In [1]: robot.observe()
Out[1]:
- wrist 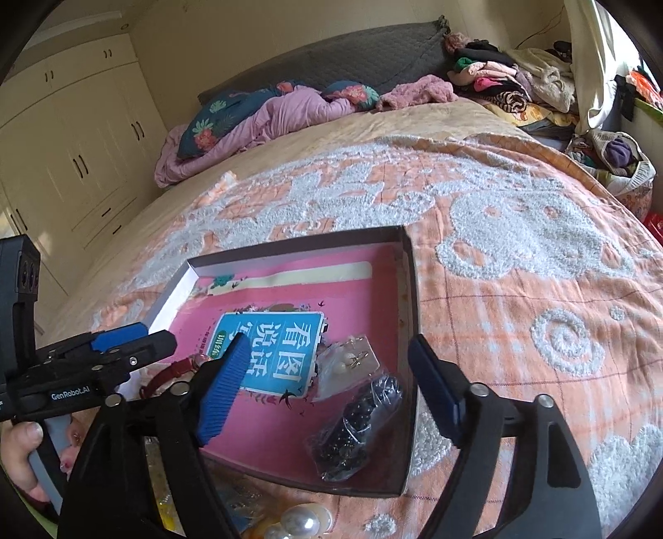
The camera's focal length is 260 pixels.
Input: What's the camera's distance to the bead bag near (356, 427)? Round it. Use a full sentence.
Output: From the look of it, the bead bag near (356, 427) is 12 centimetres from the camera.
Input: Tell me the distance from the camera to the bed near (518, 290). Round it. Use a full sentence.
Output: Relative to the camera, the bed near (518, 290) sits at a depth of 18 centimetres.
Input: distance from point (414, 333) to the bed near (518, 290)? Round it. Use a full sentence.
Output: Between point (414, 333) and the bed near (518, 290), the distance is 12 centimetres.
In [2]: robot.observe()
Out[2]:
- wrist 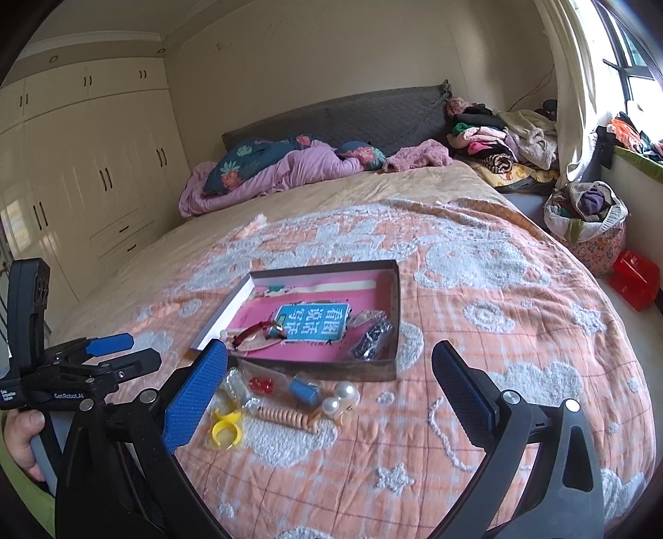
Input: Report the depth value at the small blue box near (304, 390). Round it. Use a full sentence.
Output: In camera coordinates, the small blue box near (304, 390) has a depth of 25 centimetres.
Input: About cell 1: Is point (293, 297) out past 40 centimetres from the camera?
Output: nope
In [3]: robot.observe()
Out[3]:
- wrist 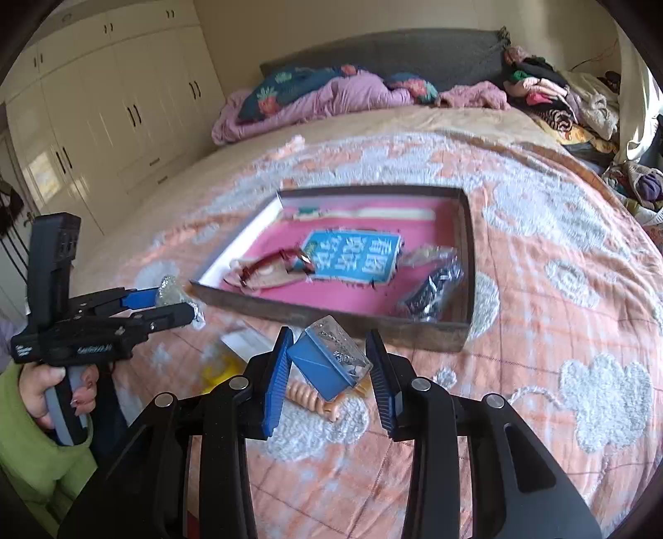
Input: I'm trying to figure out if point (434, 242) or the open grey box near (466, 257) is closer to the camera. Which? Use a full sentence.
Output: Out of point (434, 242) and the open grey box near (466, 257), closest to the camera is the open grey box near (466, 257).
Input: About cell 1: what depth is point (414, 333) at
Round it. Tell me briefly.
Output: Along the camera's viewing axis, point (414, 333) is 16 centimetres out.
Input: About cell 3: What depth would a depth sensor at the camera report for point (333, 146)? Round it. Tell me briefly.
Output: Point (333, 146) has a depth from the camera of 70 centimetres.
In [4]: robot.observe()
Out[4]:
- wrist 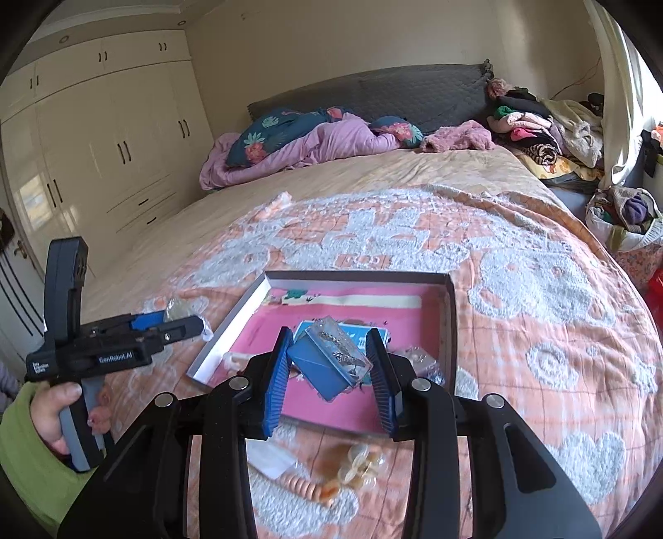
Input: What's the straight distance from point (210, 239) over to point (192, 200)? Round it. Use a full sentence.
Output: Taking depth into account, point (210, 239) and point (192, 200) are 202 centimetres apart.
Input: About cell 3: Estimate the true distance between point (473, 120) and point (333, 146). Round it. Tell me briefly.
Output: The distance of point (473, 120) from point (333, 146) is about 60 centimetres.
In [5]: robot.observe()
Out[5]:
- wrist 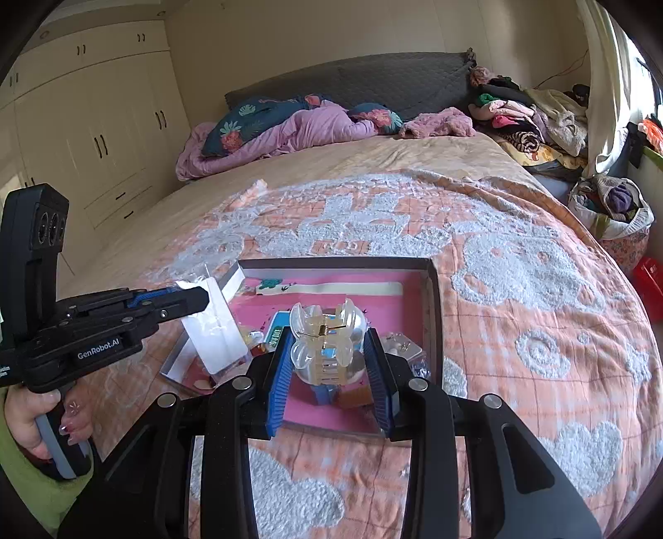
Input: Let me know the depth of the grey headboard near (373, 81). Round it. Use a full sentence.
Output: The distance between the lens and the grey headboard near (373, 81) is 148 centimetres.
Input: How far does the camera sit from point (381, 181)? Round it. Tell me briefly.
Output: Point (381, 181) sits 66 centimetres from the camera.
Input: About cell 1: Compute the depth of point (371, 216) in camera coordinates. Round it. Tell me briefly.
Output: Measured from the camera, point (371, 216) is 34 centimetres away.
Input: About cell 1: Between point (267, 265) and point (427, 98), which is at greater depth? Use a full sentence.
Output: Comparing how far point (267, 265) and point (427, 98) are from the camera, the farther is point (427, 98).
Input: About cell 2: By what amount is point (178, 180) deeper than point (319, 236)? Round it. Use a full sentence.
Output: Along the viewing axis, point (178, 180) lies beyond point (319, 236) by 175 centimetres.
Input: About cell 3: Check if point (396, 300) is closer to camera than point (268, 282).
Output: yep
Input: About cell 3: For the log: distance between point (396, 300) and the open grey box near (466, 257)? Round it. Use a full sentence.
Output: distance from point (396, 300) to the open grey box near (466, 257) is roughly 8 centimetres
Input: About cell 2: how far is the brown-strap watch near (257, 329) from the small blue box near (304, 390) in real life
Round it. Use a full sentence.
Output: The distance of the small blue box near (304, 390) from the brown-strap watch near (257, 329) is about 12 centimetres.
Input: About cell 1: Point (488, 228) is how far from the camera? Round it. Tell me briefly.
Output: The range from the camera to point (488, 228) is 25 centimetres.
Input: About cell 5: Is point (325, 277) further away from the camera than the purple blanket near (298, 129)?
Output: nope
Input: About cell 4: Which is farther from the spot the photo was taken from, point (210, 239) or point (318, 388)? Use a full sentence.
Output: Of point (210, 239) and point (318, 388), the more remote from the camera is point (210, 239).
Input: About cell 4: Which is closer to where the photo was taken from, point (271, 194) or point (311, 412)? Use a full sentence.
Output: Looking at point (271, 194) and point (311, 412), the camera sits closer to point (311, 412).
